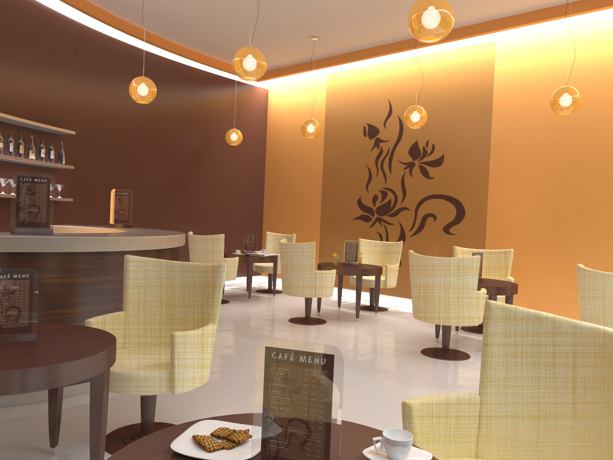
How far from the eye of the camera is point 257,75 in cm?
465

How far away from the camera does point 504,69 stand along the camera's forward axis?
7326mm

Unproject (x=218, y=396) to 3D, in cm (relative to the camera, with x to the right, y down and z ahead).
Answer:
(-63, 118, 377)

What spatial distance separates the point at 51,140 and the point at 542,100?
6.33 meters

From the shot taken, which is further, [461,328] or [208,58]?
[208,58]

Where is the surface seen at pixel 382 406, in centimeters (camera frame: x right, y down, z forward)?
(53, 123, 371)

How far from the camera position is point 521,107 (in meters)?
7.16

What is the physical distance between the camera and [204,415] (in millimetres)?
3395

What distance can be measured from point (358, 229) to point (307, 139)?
2.04 meters

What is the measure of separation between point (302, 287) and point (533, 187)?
3.38m

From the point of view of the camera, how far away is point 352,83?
9.10 meters

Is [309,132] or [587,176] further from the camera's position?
[309,132]

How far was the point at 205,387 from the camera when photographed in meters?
3.95

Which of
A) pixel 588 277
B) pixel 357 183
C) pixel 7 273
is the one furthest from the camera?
pixel 357 183

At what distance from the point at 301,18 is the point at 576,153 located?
4005 mm

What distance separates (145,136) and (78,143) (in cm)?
128

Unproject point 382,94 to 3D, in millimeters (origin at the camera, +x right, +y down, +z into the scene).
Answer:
(1240, -2210, 8693)

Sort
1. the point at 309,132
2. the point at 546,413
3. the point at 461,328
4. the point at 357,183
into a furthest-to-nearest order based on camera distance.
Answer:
the point at 357,183
the point at 309,132
the point at 461,328
the point at 546,413

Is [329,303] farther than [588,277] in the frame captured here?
Yes

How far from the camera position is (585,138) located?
662 cm

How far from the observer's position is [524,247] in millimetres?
7110

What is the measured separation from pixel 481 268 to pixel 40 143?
554 cm

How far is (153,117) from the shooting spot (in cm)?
850
